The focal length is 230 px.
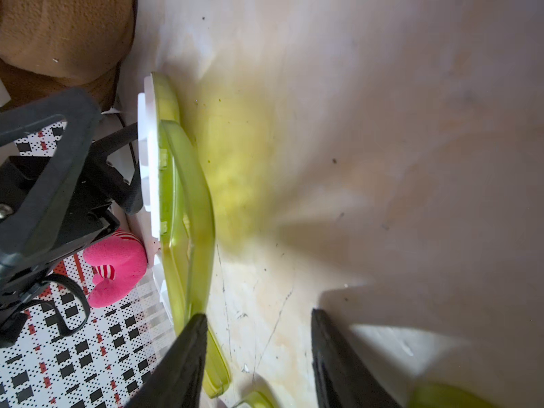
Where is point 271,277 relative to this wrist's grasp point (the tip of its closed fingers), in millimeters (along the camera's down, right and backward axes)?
(-14, 6, -23)

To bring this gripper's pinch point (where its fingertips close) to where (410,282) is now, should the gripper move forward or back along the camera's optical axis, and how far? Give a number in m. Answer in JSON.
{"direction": "back", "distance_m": 0.026}

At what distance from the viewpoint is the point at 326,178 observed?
0.081m

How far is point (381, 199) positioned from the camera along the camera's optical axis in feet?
0.229

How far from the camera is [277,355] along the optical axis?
0.133m

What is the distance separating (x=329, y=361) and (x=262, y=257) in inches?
2.09

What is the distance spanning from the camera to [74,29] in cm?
13.9

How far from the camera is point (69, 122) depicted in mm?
105

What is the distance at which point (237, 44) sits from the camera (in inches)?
3.68

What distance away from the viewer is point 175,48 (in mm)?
132

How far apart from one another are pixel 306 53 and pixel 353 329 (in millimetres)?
93

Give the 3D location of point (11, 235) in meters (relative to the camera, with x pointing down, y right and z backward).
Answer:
(0.014, -0.122, -0.098)

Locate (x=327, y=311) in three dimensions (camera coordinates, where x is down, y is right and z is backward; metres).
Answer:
(0.041, 0.022, -0.096)

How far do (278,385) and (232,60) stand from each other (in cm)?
16.7

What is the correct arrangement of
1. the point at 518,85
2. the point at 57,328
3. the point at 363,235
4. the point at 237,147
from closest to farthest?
the point at 518,85 < the point at 363,235 < the point at 237,147 < the point at 57,328

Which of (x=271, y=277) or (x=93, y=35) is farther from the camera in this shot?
(x=93, y=35)

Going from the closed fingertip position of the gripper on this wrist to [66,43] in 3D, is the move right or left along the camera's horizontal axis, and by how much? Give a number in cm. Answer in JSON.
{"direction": "left", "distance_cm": 13.4}

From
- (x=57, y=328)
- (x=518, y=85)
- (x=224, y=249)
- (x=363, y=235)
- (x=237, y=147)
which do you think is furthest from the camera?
(x=57, y=328)

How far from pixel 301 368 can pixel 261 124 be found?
4.46 inches

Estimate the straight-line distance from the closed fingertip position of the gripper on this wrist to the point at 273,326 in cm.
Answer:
3.7

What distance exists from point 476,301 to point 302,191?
2.17 inches

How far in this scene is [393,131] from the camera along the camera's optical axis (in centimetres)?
6.3

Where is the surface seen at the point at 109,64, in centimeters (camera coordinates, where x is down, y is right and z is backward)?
(-11.7, -14.6, -19.3)

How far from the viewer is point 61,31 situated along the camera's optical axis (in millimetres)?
135

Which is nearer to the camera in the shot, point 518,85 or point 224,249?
point 518,85

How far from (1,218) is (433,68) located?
0.576ft

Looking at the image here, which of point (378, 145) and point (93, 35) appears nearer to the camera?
point (378, 145)
